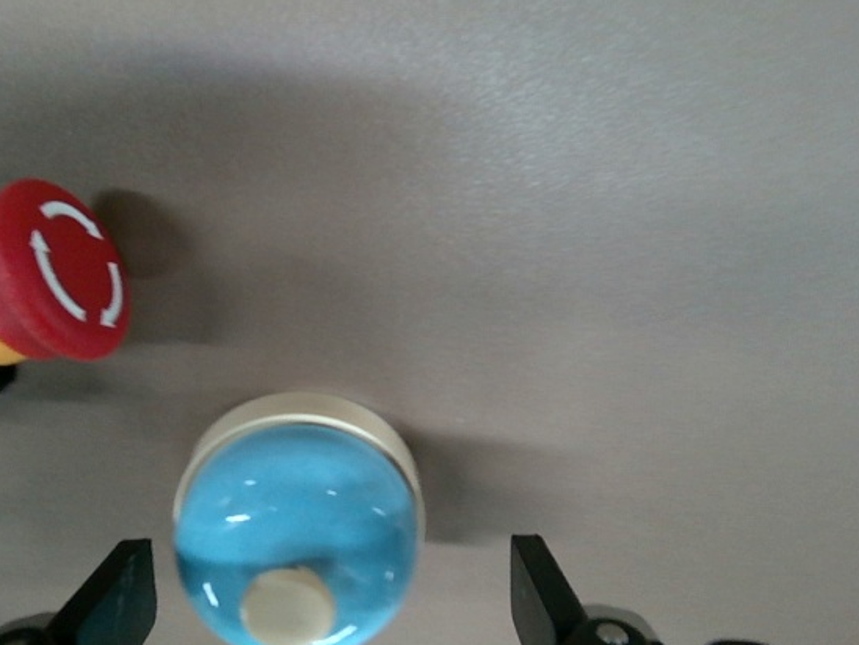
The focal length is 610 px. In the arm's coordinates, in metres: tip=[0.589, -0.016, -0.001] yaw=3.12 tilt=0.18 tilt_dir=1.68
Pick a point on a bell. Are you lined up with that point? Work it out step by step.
Bell: pixel (298, 537)
Spot straight below the gripper: (331, 548)
Gap right in the picture ≈ -0.006 m
Gap up in the picture ≈ 0.024 m
Picture right, in the arm's axes = (cos(yaw), sin(yaw)) = (cos(3.12), sin(3.12)) = (-1.000, 0.022)
Picture up, in the arm's axes = (-sin(yaw), cos(yaw)) = (-0.022, -1.000)
Move = gap right × picture right + gap up × picture up = -0.006 × (-1.000, 0.022) + 0.024 × (-0.022, -1.000) = (0.005, -0.024) m
Goal = tip + move = (0.589, -0.016) + (0.005, -0.024) = (0.594, -0.040) m
Length of the move = √(0.005² + (-0.024)²) = 0.025 m
Lined up (within 0.02 m)? 0.025 ≥ 0.02, so no
